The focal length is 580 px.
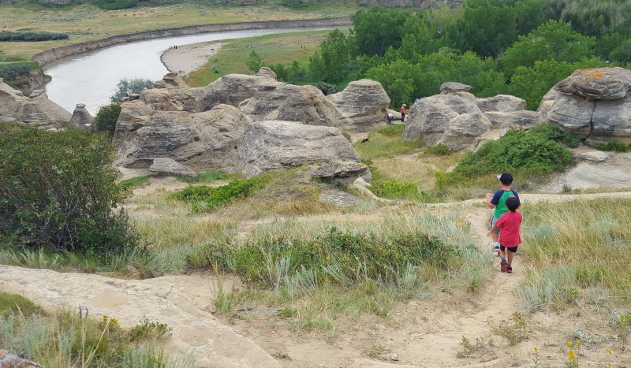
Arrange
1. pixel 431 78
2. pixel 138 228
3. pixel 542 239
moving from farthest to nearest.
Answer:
pixel 431 78
pixel 138 228
pixel 542 239

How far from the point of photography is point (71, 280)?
7.21m

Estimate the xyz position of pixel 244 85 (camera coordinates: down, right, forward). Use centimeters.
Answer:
(-604, -437, 3572)

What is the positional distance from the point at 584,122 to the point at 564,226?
11912 millimetres

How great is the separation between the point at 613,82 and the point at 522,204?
883 centimetres

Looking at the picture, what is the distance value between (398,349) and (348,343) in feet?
1.89

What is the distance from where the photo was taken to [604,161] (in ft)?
64.8

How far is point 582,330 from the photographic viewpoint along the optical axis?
6.71 meters

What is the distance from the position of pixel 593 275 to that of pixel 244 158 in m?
17.9

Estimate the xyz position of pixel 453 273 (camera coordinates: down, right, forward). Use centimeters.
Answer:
(133, 205, 864)

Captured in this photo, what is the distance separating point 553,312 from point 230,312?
405cm

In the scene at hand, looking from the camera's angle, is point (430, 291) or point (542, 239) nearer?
point (430, 291)

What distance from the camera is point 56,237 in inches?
382

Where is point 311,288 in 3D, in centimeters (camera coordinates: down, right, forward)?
(144, -6, 799)

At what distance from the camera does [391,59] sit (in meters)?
58.4

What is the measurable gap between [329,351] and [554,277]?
11.7 feet

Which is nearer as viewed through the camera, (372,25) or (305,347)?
(305,347)

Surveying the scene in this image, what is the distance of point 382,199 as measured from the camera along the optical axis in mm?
16750

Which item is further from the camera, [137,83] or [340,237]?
[137,83]

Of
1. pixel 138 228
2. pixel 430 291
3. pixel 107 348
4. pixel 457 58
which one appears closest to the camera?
pixel 107 348

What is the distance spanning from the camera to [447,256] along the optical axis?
9000mm

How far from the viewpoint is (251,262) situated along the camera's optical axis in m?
8.93

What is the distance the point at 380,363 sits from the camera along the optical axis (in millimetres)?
6090
